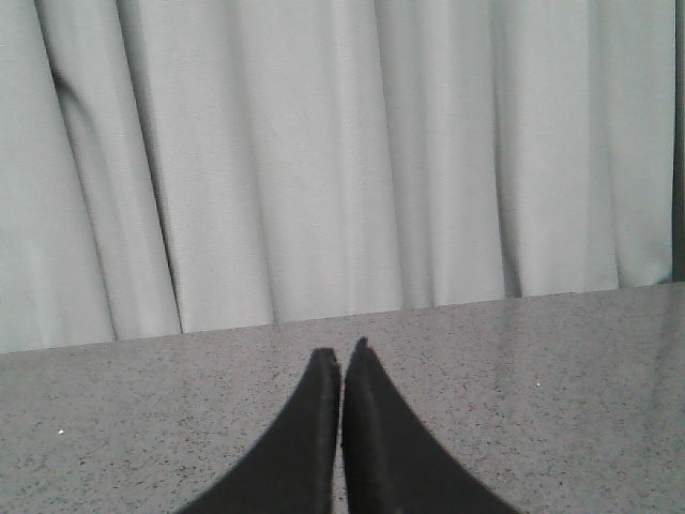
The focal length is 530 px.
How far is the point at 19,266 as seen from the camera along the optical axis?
22.14 inches

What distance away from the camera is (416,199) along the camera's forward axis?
63.2cm

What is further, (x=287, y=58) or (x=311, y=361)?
(x=287, y=58)

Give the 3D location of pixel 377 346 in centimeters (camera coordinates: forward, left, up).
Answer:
(54.9, -3.5, -11.5)

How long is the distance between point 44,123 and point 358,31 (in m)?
0.332

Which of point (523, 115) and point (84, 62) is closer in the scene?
point (84, 62)

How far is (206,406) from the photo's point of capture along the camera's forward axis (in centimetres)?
45.6

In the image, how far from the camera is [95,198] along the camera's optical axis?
570 millimetres

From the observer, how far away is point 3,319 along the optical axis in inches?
22.51

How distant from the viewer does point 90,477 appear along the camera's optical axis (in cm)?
37.6

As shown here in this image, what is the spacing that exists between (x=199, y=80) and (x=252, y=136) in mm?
81

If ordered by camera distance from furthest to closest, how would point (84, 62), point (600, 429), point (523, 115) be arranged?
1. point (523, 115)
2. point (84, 62)
3. point (600, 429)

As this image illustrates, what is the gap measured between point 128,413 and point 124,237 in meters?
0.201

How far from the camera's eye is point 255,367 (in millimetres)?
519

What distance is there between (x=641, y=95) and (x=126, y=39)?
23.56 inches

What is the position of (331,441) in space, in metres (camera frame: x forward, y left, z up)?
(0.079, 0.002, -0.031)

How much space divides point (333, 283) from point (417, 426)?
54.9 centimetres

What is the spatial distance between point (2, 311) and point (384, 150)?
448 millimetres

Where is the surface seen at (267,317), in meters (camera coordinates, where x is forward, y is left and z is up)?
(0.621, 0.090, -0.096)

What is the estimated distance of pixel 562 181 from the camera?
2.084 ft

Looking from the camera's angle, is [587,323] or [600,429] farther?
[587,323]

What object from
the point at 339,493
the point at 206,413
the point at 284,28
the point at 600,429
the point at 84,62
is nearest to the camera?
the point at 339,493

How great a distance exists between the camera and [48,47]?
21.02 inches
